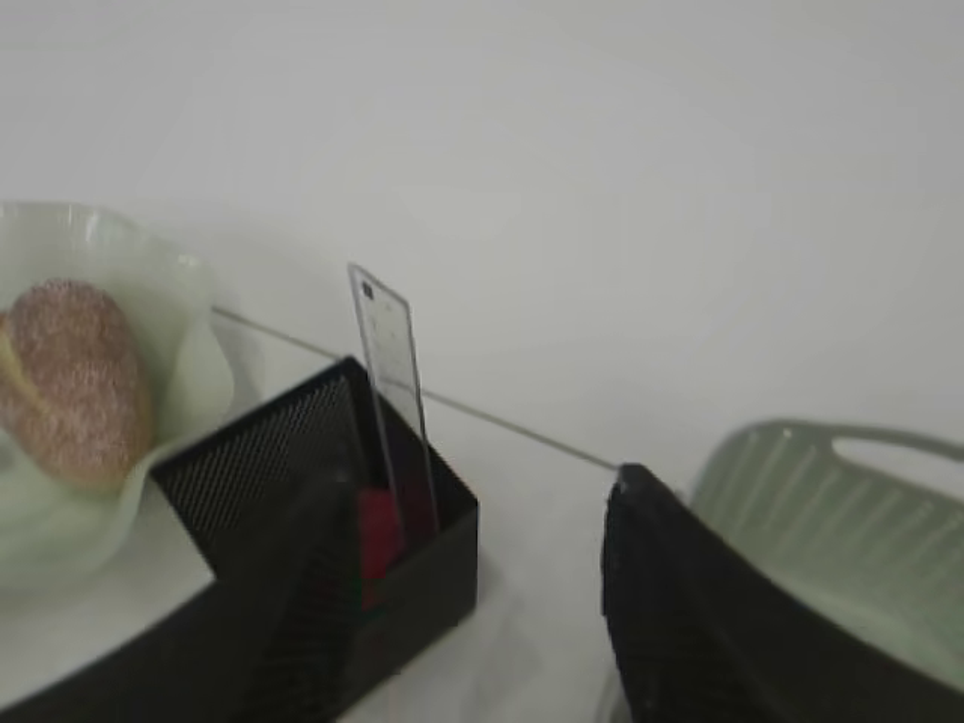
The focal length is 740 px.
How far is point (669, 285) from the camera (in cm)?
40.8
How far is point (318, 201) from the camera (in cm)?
44.7
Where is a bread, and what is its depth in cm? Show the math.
Position in the image: (76, 395)
Edges: (76, 282), (76, 485)
Apparent size = 485 - 282 = 203 px
True size ≈ 8.8 cm
Depth = focal length × true size / apparent size = 740 × 8.8 / 203 = 32.1 cm
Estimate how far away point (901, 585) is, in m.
0.277
